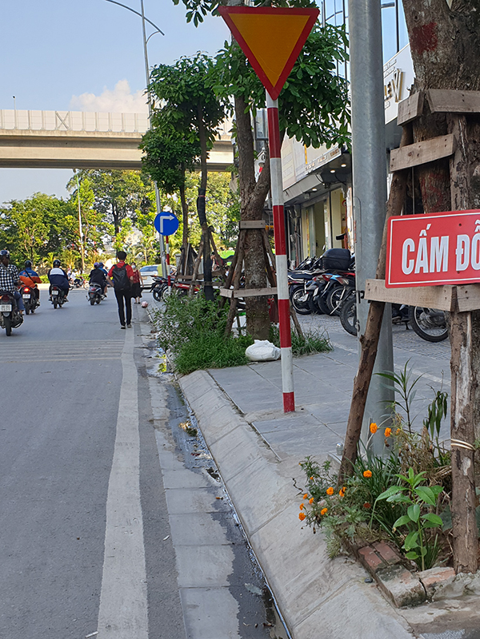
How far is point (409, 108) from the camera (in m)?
3.621
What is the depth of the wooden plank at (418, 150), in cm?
359.8
